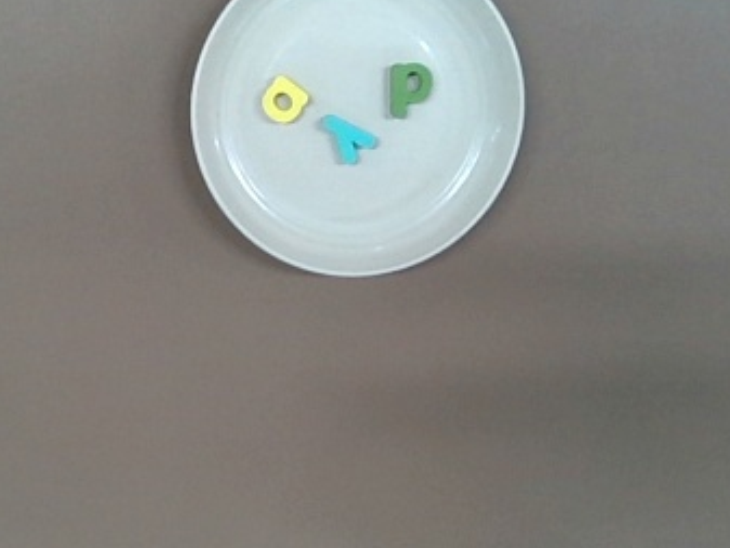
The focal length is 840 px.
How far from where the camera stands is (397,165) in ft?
1.762

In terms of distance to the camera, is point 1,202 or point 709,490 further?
point 709,490

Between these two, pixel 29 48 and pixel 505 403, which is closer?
pixel 29 48

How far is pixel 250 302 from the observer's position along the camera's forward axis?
0.552 m

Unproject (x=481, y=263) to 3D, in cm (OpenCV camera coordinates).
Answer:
(7.4, -0.7, 56.3)

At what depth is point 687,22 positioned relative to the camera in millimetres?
542

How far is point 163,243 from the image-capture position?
1.759ft

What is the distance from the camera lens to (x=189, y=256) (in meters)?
0.540

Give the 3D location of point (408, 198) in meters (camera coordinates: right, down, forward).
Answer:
(0.025, -0.048, 0.542)

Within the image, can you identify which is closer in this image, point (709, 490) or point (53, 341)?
point (53, 341)

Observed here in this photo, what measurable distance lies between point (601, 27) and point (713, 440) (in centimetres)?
29.2

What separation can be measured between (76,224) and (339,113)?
0.182 meters

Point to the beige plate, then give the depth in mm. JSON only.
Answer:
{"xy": [358, 200], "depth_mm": 539}

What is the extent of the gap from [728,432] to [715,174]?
0.588 feet

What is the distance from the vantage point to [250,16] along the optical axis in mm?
496

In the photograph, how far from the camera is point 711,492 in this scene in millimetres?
622

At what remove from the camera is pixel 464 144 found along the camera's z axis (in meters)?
0.534

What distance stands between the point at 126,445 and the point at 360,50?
0.307 metres
